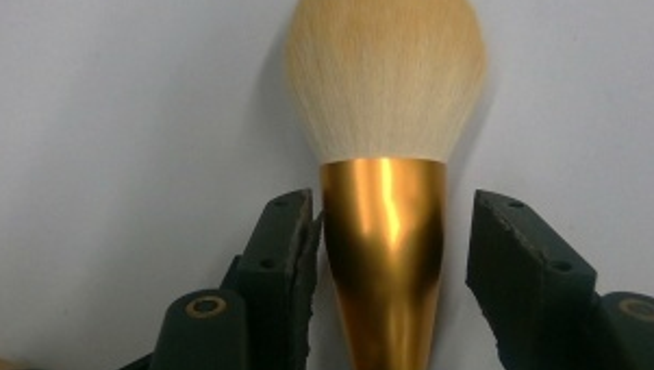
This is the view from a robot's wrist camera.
Distance from camera to the brush at pixel x=385, y=253: does it exceed 4 centimeters?
Answer: Yes.
Let me know the depth of pixel x=296, y=255. Measure in cm.
Answer: 7.9 centimeters.
Of pixel x=476, y=53 and pixel x=526, y=253, which is a longer way from the camera?
Answer: Pixel x=476, y=53.
Taking 30 centimeters as the threshold, is pixel x=579, y=40 beyond it from the camera?
Answer: No.
Can you tell how far pixel x=635, y=301 is from the camera? Measure in cm.
Answer: 6.6 centimeters.
Which would the camera see as farther away: pixel x=331, y=349 or pixel x=531, y=321?
Answer: Pixel x=331, y=349.
How distant is pixel x=296, y=255 from the brush at pixel x=385, y=253? Measure in cm.
Answer: 2.6 centimeters.
Compute the norm of the vector from pixel x=476, y=53 to pixel x=526, y=253. Measure in cm.
Answer: 5.1 centimeters.
